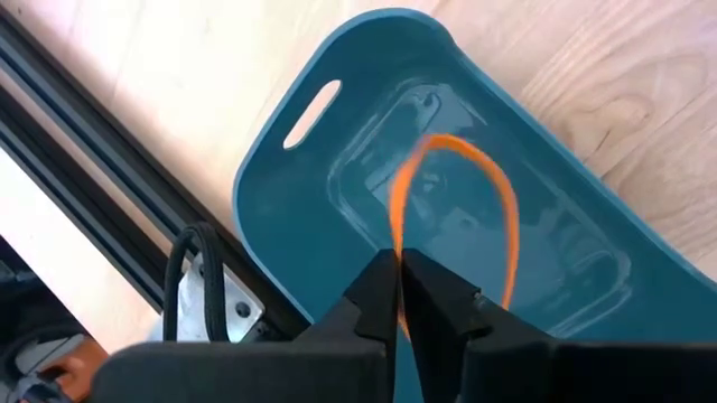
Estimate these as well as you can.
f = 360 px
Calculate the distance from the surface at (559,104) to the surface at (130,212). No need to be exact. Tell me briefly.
Around 25 cm.
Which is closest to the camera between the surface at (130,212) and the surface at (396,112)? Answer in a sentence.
Pretty sure it's the surface at (396,112).
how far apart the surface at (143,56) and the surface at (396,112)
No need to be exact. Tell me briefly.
Around 16 cm.
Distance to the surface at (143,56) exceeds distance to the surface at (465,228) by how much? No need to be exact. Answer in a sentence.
The gap is 4 cm.
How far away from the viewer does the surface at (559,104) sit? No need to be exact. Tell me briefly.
Maybe 14 cm.
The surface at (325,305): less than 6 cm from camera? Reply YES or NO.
NO
